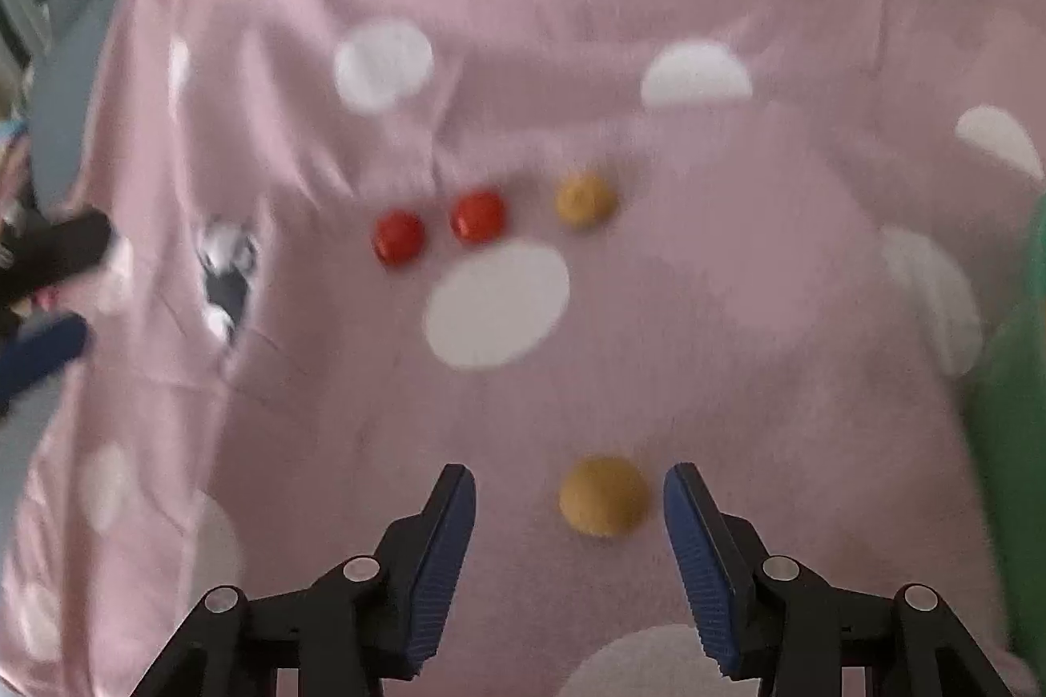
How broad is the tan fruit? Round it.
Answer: 3 centimetres
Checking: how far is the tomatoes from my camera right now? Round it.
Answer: 23 centimetres
